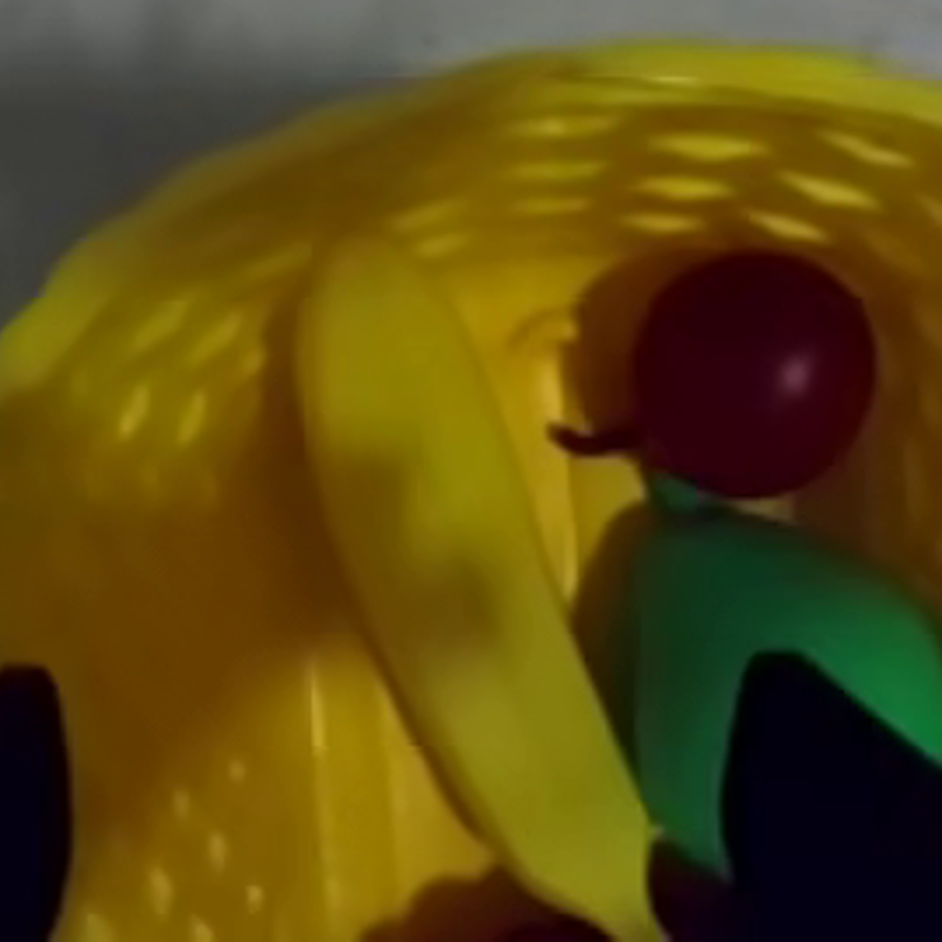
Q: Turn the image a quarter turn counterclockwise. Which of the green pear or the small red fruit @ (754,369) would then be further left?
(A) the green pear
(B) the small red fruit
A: (B) the small red fruit
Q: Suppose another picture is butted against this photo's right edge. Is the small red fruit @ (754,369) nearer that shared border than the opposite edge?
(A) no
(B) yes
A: (B) yes
